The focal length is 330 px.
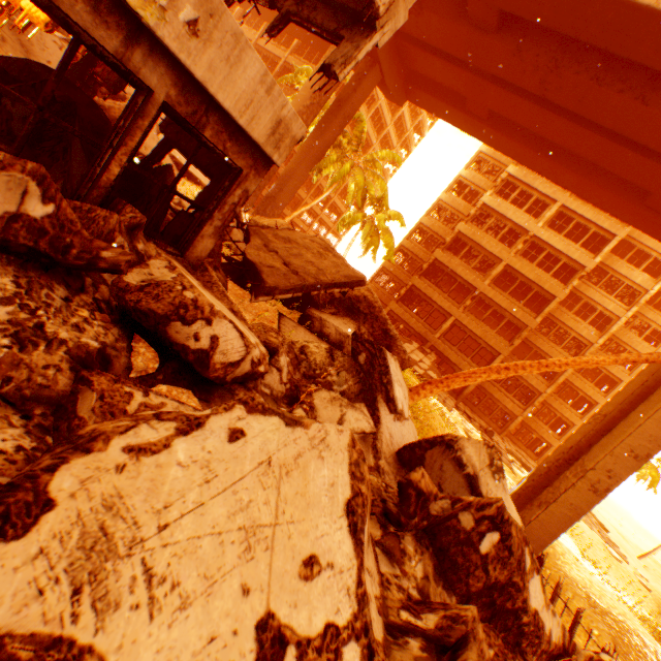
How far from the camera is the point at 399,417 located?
18.9 ft

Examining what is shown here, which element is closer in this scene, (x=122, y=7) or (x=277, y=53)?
(x=122, y=7)

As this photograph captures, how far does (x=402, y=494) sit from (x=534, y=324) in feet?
93.4

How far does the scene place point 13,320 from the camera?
7.34 ft

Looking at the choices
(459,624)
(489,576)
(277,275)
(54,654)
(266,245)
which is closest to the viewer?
(54,654)

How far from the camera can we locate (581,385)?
3306 cm

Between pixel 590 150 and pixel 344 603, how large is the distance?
23.6 m

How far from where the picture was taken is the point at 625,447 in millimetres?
13000

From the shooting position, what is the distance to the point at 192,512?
1551 millimetres

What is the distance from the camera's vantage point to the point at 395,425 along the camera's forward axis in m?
5.50

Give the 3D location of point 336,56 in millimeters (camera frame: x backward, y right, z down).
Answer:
(-5188, 89, -4304)

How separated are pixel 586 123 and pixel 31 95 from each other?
22.2 meters

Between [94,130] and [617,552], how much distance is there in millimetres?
35724

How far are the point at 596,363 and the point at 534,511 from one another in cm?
938

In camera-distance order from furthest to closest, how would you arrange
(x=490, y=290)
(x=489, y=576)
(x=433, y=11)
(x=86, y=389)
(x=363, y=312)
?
1. (x=490, y=290)
2. (x=433, y=11)
3. (x=363, y=312)
4. (x=489, y=576)
5. (x=86, y=389)

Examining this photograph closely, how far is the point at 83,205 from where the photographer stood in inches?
128

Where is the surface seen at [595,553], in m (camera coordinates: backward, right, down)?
(-19.69, 15.78, 13.26)

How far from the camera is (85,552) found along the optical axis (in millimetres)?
1303

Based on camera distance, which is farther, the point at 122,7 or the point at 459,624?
the point at 122,7

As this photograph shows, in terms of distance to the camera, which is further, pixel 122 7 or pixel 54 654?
pixel 122 7

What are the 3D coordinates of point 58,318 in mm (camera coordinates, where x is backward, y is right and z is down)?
(-2467, -2031, -89)

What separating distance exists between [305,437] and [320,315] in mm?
6590

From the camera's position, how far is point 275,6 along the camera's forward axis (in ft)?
19.6
